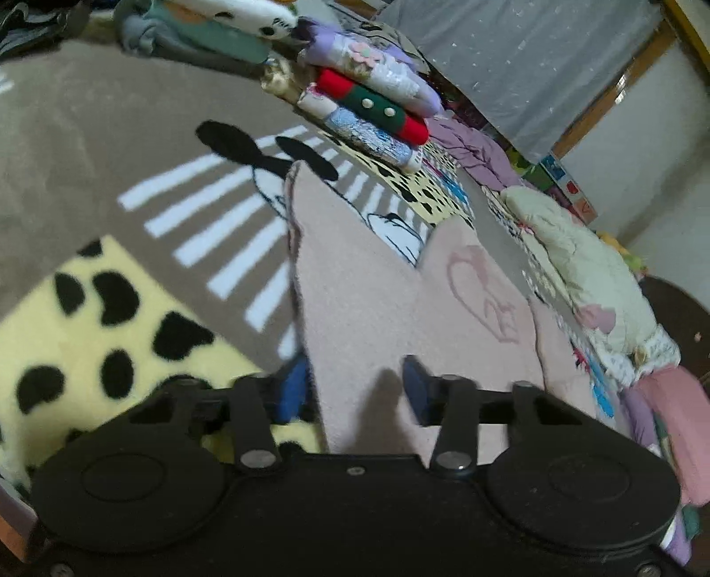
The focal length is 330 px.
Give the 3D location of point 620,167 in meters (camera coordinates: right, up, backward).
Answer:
(1.567, 0.703, -1.403)

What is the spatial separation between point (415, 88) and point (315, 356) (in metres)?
0.404

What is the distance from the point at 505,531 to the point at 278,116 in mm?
398

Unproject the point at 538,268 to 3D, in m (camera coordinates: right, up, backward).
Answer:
(0.542, 0.052, -0.878)

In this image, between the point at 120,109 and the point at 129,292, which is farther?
the point at 120,109

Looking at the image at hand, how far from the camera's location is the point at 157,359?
0.109m

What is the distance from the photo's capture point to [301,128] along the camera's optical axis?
0.355 metres

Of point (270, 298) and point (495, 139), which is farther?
point (495, 139)

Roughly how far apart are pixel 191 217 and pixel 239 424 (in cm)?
13.0

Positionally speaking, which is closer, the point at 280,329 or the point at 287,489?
the point at 287,489

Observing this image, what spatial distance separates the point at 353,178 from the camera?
347 millimetres

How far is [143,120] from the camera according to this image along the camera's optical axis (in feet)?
0.589

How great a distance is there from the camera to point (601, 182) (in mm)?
1485

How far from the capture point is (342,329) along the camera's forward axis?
17.4 cm

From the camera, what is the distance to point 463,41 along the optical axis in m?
1.253

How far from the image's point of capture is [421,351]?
206 millimetres

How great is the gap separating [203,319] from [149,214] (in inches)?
2.60
